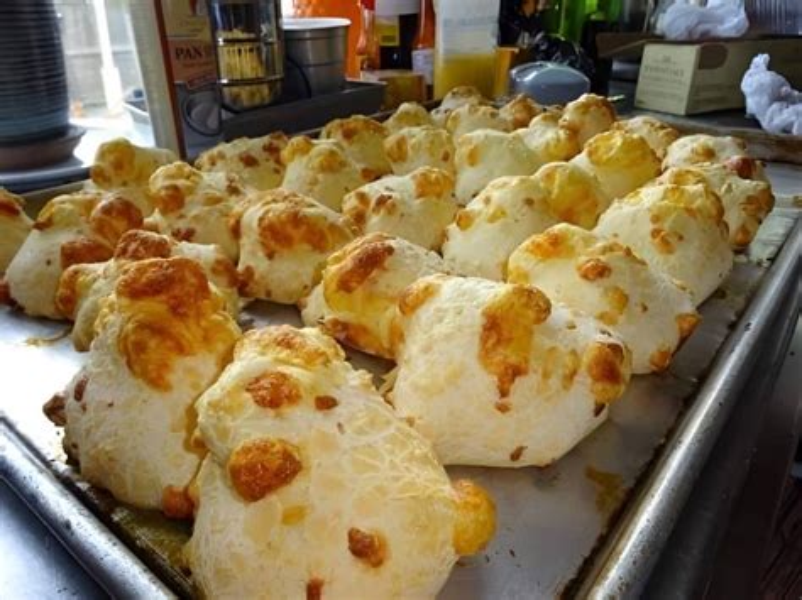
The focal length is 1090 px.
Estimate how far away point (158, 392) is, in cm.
27.4
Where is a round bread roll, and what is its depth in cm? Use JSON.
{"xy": [149, 382], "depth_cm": 27.4}
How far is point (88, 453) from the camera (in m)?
0.274
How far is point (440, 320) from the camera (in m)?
0.291
